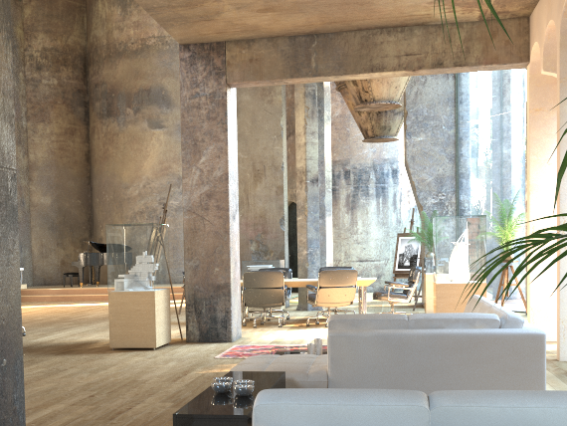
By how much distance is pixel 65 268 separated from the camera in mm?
26332

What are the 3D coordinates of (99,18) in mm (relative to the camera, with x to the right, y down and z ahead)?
(-5450, -5738, 26239)

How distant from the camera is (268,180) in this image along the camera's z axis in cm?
1830

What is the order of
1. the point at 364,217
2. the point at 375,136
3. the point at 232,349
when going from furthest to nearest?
the point at 364,217, the point at 375,136, the point at 232,349

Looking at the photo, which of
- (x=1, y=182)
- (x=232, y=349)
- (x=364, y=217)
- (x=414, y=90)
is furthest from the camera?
(x=364, y=217)

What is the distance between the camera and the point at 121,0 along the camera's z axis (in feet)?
84.3

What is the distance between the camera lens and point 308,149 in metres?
17.4

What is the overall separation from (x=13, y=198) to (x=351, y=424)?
9.24 ft

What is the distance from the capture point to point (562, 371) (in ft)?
26.8

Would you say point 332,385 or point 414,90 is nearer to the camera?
point 332,385

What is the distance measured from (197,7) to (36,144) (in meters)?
17.5

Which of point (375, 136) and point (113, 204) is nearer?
point (375, 136)

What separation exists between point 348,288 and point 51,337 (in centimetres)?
450

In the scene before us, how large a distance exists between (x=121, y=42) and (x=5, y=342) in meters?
22.1

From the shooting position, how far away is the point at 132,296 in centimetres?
1047

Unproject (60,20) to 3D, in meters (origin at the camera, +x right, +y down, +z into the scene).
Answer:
(-6.78, -5.82, 26.75)

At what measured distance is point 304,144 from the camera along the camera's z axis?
683 inches

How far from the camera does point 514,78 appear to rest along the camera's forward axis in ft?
92.2

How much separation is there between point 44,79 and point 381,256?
37.2 ft

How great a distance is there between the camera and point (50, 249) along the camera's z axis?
2608 centimetres

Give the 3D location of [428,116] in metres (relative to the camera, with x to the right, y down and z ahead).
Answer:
(2.75, -1.81, 17.47)

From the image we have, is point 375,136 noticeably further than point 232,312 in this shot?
Yes

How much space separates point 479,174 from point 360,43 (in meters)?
41.5
